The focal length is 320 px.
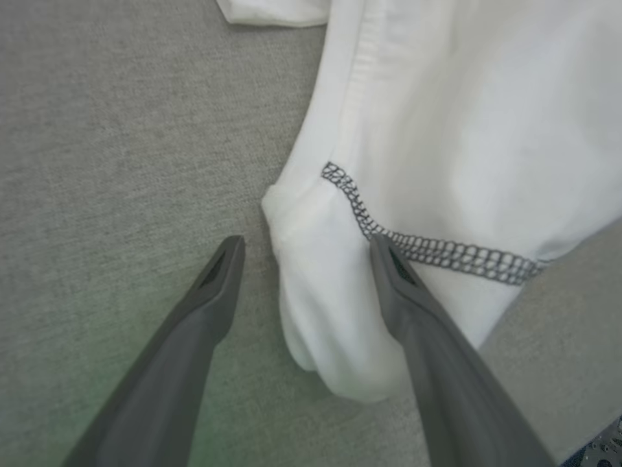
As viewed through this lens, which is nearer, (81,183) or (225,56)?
(81,183)

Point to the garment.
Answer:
(328, 292)

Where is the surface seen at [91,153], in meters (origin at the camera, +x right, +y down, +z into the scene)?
(-0.083, -0.030, 0.115)

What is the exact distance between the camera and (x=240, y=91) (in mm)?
135

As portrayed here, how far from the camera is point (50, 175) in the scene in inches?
4.29

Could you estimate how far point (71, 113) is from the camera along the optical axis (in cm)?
11.7

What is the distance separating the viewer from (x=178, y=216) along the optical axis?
10.9cm

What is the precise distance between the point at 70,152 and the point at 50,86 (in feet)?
0.100

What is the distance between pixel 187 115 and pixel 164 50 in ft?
0.110

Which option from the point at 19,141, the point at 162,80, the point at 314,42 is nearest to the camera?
the point at 19,141

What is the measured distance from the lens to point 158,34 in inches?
5.21

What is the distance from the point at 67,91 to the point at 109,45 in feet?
0.088

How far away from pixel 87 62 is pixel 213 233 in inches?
3.57

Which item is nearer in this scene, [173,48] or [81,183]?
[81,183]

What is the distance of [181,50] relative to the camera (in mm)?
133

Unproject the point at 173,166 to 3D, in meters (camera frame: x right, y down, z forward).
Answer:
(-0.053, -0.026, 0.120)

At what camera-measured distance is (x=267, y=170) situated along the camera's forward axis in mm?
128

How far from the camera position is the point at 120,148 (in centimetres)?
11.8
